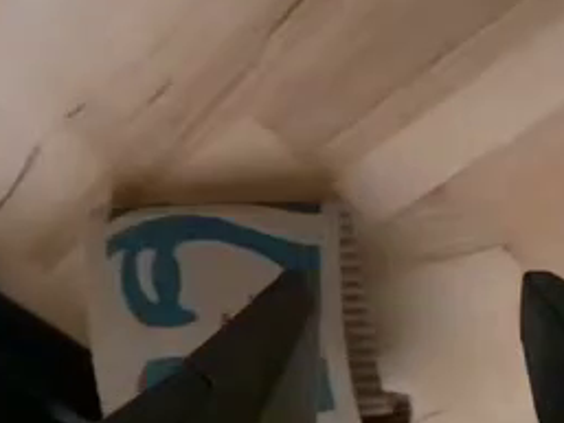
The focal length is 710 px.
Checking: how far is the point at 18,110 from my camera right now in cm? Round it.
Answer: The point at 18,110 sits about 17 centimeters away.
what is distance of the point at 260,218 to the camera
I need it in cm. Round it.
Answer: 17 centimeters or so.
What's the camera's distance to the point at 306,224 in cm? Round it.
Answer: It's roughly 17 centimeters from the lens.
Straight-line distance, the point at 18,110 to the point at 514,90 in cm? Round it.
Answer: I'd say 11 centimeters.
Depth-wise, the point at 461,248 or the point at 514,90: which comes first?
Answer: The point at 514,90 is nearer the lens.
